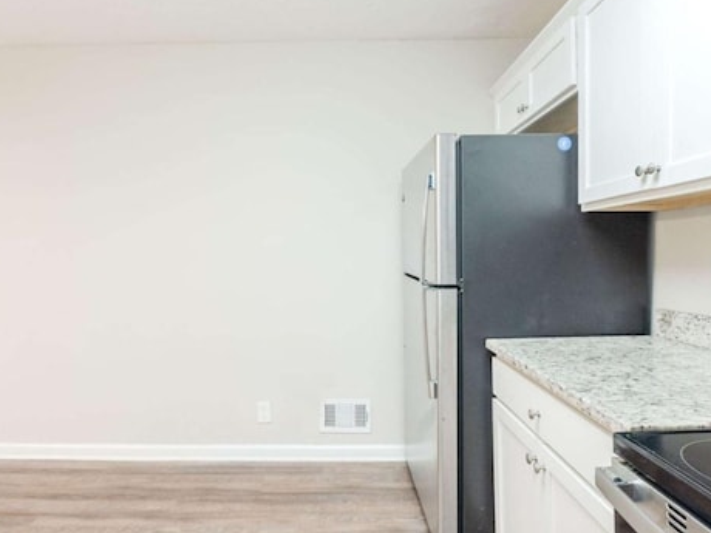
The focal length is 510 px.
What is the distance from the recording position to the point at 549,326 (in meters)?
2.01

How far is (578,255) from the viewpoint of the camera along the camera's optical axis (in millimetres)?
2003

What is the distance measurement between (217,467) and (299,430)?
1.67 feet

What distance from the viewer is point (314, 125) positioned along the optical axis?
9.85 feet

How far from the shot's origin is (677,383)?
1368 millimetres

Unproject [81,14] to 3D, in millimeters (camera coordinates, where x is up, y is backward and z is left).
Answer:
(1313, -2574, 1431)

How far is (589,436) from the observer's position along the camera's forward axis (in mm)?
1245

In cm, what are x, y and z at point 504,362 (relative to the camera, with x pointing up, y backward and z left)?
(-34, -184, -52)

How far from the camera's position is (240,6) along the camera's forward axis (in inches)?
100.0

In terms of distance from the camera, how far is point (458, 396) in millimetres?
2028

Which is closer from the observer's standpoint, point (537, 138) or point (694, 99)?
point (694, 99)

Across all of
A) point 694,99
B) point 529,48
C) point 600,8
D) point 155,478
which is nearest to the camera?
point 694,99

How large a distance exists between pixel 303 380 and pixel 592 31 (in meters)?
2.25

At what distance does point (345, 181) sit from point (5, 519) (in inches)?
94.7

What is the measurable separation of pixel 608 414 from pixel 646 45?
1.08m

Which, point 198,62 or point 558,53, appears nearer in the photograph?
point 558,53

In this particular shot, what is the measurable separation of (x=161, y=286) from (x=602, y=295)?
2328 millimetres

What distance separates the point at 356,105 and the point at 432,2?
699 millimetres

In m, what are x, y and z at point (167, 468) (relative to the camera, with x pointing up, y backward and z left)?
(-1.16, -2.90, 1.08)

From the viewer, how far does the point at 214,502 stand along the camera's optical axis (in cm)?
251

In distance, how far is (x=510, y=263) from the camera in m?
2.00

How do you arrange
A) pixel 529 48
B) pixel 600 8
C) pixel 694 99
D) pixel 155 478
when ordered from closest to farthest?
pixel 694 99
pixel 600 8
pixel 529 48
pixel 155 478

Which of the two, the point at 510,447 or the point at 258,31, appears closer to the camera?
the point at 510,447
